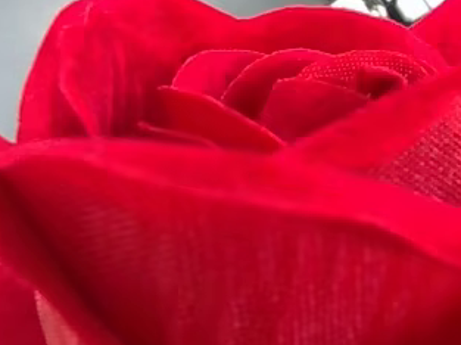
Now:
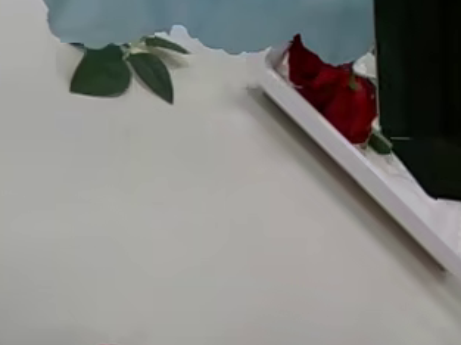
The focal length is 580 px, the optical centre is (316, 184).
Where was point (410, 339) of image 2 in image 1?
out of view
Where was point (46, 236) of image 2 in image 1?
out of view
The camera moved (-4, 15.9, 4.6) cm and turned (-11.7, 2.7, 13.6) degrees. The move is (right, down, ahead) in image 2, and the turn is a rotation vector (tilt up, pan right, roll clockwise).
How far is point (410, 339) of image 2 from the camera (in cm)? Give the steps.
Match in image 1: out of view, so can't triangulate
Depth ≈ 51.5 cm
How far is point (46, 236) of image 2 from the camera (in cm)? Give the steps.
Match in image 1: out of view, so can't triangulate
Depth ≈ 33.6 cm
